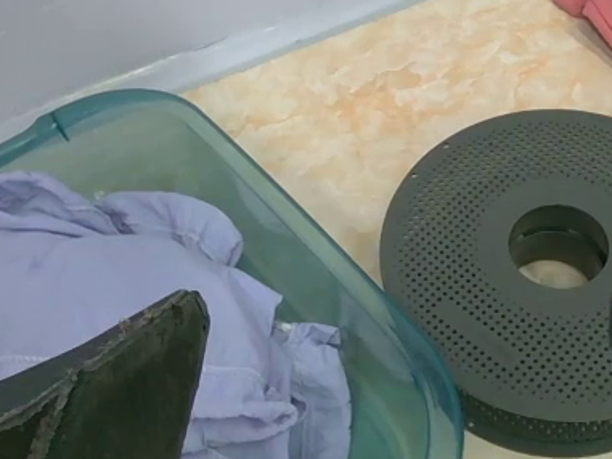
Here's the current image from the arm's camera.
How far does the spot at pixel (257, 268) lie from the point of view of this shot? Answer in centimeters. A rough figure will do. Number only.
45
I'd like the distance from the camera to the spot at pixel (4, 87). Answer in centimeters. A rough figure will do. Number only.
59
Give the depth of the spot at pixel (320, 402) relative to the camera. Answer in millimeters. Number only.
396
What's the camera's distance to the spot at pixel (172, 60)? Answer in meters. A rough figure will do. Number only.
0.62
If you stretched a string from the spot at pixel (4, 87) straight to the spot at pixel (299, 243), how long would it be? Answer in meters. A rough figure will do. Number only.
0.33
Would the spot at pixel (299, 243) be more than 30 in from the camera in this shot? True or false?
False
